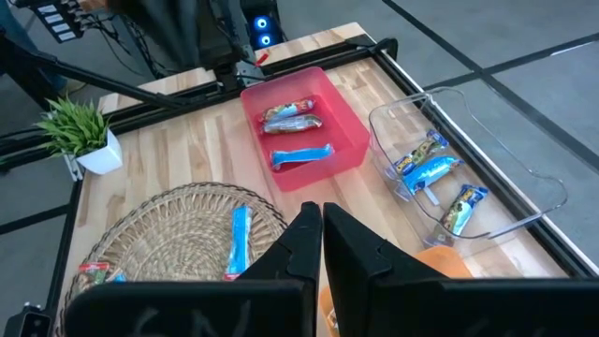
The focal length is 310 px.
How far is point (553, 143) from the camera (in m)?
1.558
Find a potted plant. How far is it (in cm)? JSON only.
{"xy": [73, 124], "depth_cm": 55.5}
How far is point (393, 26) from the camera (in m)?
2.480
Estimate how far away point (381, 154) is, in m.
0.574
